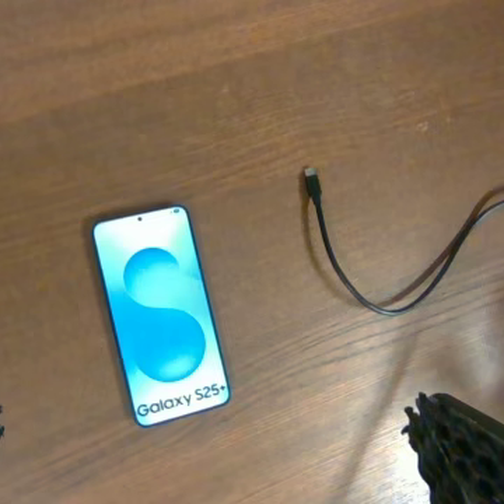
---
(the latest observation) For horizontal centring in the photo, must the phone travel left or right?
right
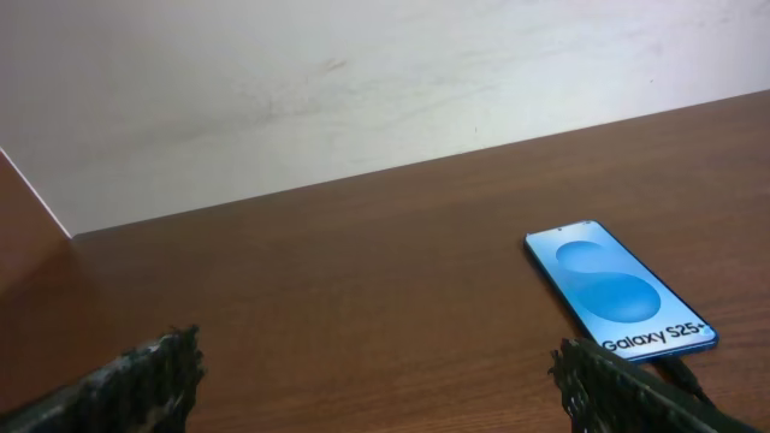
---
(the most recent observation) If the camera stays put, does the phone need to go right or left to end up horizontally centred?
left
